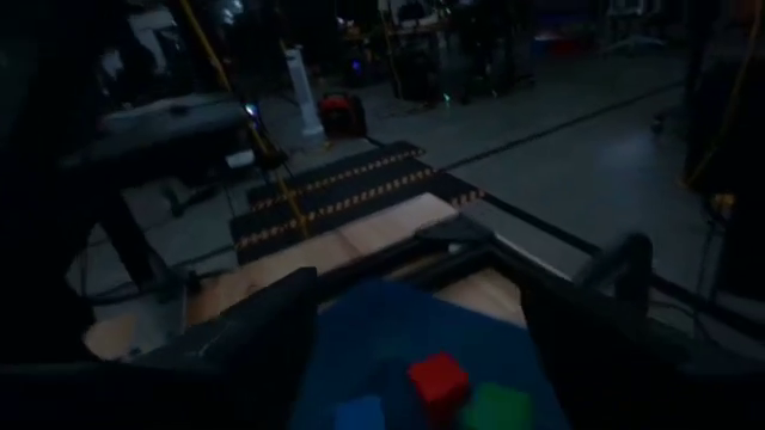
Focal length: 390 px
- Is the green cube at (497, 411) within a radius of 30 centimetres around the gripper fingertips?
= Yep
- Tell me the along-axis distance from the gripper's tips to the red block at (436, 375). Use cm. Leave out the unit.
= 8.9
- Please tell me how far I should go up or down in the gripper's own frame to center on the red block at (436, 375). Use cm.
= down: 11.6
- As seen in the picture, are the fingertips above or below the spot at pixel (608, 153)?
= Below
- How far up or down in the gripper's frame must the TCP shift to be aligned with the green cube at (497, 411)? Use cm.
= down: 11.7
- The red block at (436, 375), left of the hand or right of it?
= right
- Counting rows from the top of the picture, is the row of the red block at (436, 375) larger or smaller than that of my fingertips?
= Larger
